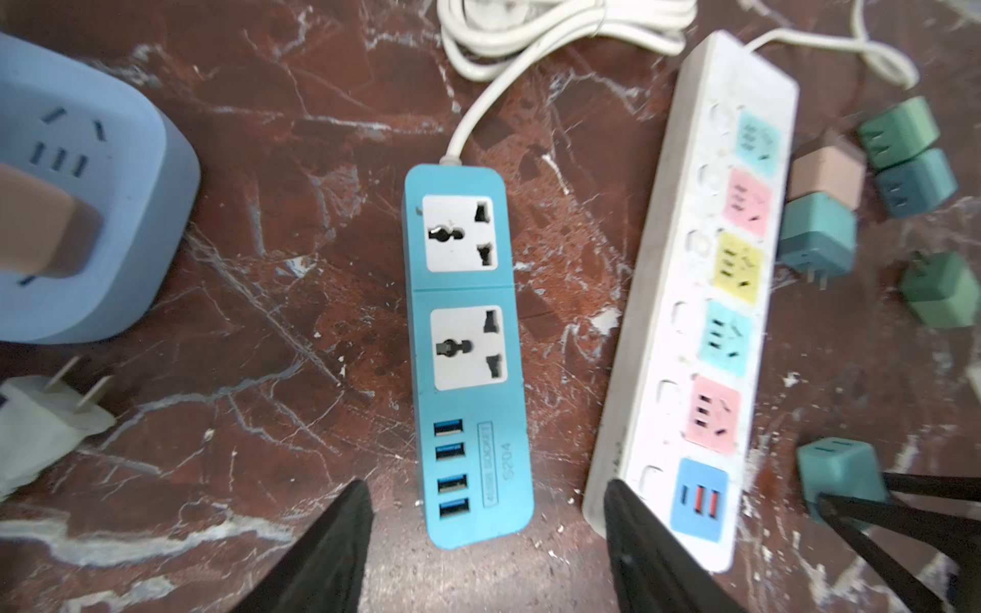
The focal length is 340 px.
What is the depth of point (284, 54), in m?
0.178
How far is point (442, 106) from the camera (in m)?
0.199
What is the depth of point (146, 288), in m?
0.142
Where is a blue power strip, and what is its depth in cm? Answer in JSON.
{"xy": [467, 344], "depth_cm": 15.8}
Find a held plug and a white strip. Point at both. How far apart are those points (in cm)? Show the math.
Held plug: pixel (838, 472), depth ≈ 22.1 cm
White strip: pixel (705, 298), depth ≈ 19.9 cm
Gap in the image plane ≈ 14.4 cm
Depth gap = 22.1 − 19.9 = 2.2 cm
Total distance = √(gap in the image plane² + depth gap²) = √(14.4² + 2.2²) = 14.6 cm
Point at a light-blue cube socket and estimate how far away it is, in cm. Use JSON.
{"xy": [138, 174], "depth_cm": 13.0}
